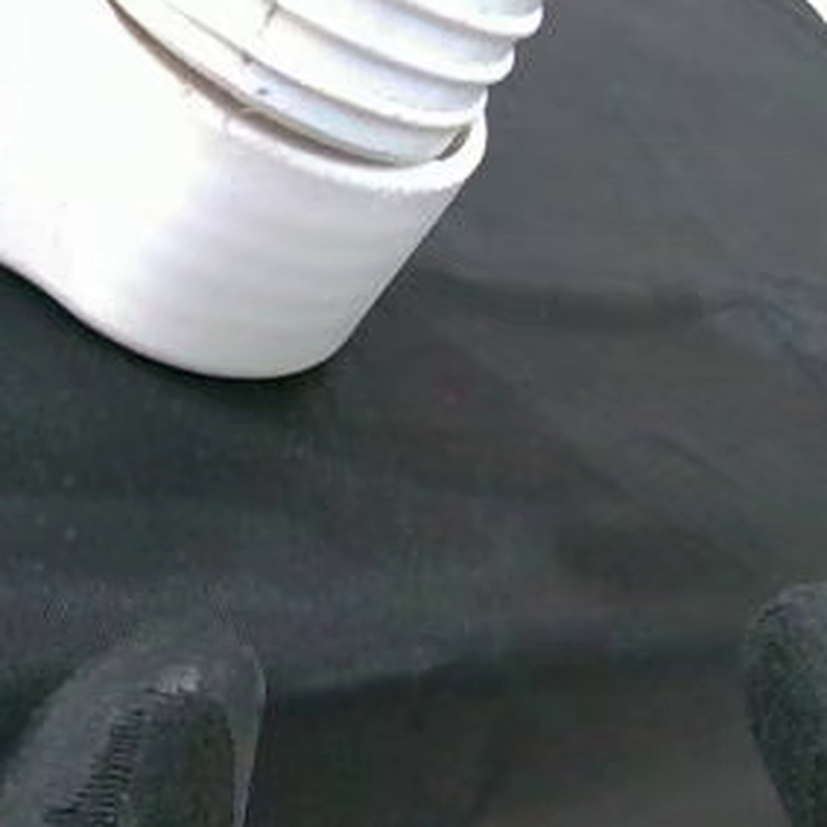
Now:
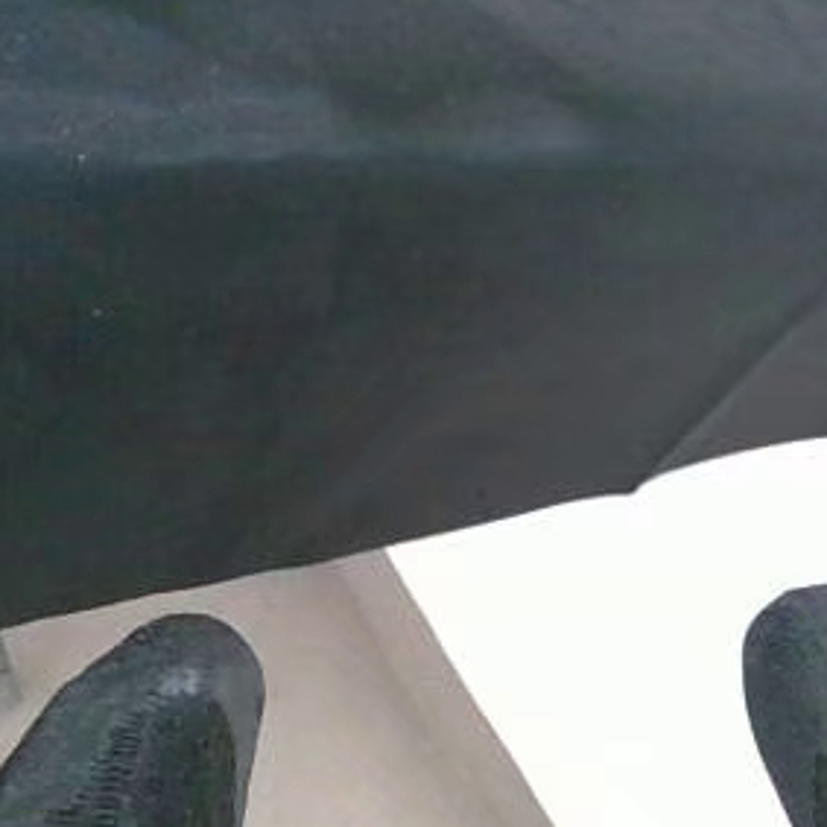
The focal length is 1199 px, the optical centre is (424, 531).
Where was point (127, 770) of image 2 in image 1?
on the gripper
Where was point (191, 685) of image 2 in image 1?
on the gripper
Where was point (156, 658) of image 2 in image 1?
on the gripper
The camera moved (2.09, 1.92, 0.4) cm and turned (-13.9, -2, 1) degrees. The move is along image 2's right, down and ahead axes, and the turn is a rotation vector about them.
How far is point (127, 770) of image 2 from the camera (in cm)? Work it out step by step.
Same point in image 1: it moves with the camera, so can't triangulate
Depth by eye ≈ 7.5 cm
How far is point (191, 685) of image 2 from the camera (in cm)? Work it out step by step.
Same point in image 1: it moves with the camera, so can't triangulate
Depth by eye ≈ 8.8 cm
